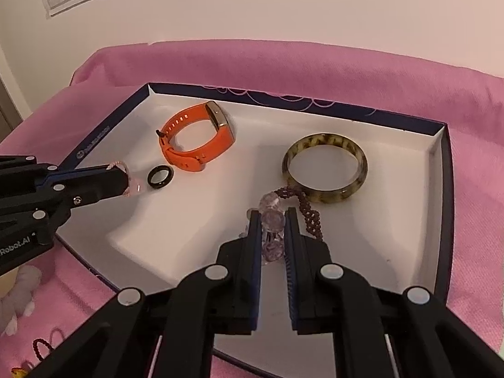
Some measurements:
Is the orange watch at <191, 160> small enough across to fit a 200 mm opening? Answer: yep
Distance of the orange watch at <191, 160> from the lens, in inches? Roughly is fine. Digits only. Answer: 8
